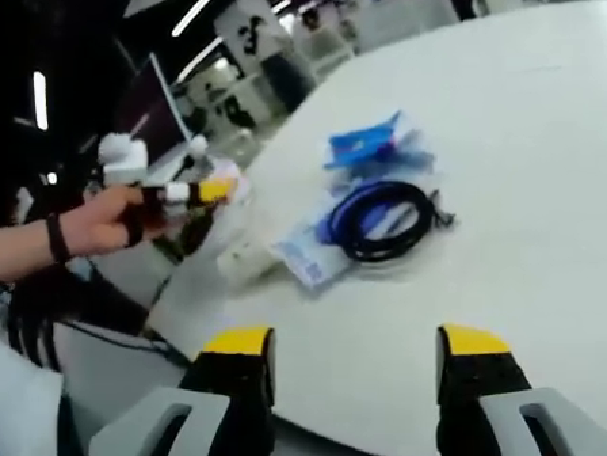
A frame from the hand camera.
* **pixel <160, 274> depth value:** 175.8 cm.
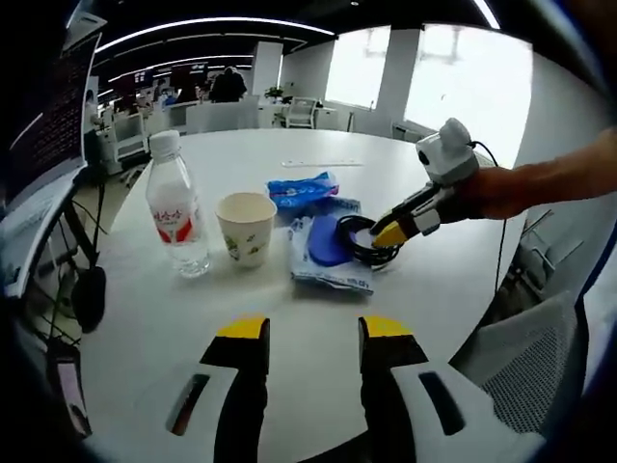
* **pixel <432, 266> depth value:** 31.0 cm.
